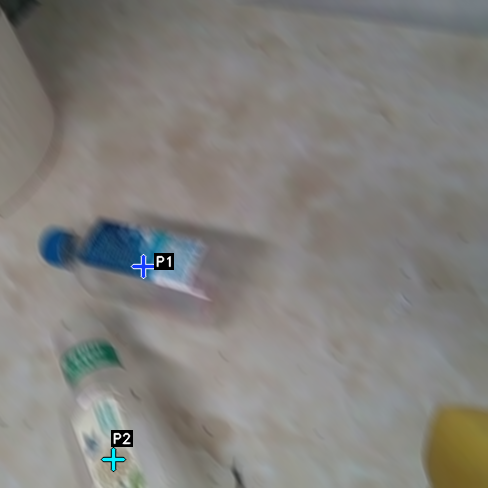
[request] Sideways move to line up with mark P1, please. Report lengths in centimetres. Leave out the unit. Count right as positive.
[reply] -1.4
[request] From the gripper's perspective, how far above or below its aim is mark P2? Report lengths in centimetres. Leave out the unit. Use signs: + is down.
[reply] 19.0
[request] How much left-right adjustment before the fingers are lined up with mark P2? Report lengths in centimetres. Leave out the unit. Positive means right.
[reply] -2.9
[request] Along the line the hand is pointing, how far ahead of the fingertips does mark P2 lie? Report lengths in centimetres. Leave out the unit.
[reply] 16.1
